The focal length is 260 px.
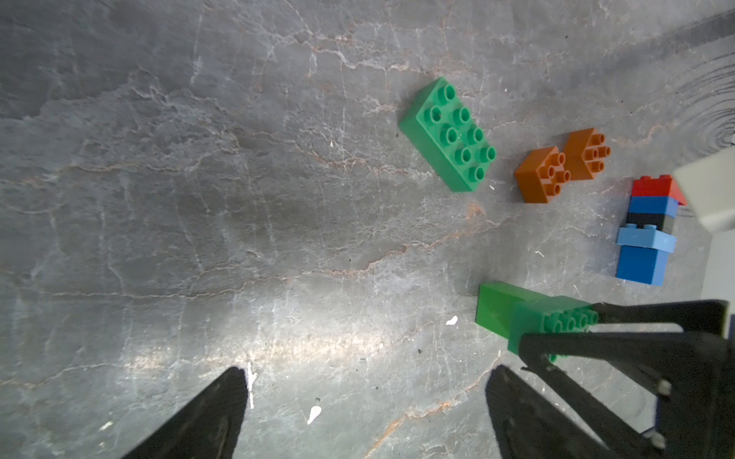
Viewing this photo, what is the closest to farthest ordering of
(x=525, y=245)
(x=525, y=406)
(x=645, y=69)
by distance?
(x=525, y=406) → (x=525, y=245) → (x=645, y=69)

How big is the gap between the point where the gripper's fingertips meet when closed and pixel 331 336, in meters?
0.066

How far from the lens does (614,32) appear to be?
0.864 ft

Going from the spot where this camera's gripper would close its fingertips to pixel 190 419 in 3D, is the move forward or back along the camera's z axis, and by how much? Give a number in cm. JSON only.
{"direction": "back", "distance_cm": 2.7}

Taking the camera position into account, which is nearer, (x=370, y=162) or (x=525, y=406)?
(x=525, y=406)

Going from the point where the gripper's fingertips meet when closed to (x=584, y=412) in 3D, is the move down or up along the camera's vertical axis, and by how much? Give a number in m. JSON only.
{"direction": "down", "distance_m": 0.035}

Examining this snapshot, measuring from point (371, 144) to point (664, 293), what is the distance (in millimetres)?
543

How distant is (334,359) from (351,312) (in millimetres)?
29

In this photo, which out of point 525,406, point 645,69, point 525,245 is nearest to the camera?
point 525,406

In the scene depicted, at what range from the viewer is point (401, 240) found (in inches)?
6.82

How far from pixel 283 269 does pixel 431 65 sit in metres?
0.154

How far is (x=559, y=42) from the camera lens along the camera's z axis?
0.738 feet

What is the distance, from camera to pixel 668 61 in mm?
323

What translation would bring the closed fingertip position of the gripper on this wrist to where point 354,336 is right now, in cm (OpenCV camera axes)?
(-0.7, 1.2, 6.9)

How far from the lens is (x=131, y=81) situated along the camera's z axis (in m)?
0.106

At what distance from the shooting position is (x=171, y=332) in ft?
0.397

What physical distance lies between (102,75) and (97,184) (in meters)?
0.041

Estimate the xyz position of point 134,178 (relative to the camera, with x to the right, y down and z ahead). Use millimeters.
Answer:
(-98, -22, 110)

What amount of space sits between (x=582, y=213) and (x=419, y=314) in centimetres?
22.0

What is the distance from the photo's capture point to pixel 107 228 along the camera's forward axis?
4.23 inches

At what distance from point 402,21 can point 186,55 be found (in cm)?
12.1

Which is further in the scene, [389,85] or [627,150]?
[627,150]

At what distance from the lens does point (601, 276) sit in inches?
11.99

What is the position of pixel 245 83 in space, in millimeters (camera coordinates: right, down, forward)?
(-57, -68, 124)

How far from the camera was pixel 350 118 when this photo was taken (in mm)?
149

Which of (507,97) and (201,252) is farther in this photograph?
(507,97)

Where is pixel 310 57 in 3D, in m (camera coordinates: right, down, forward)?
(-0.029, -0.086, 0.136)
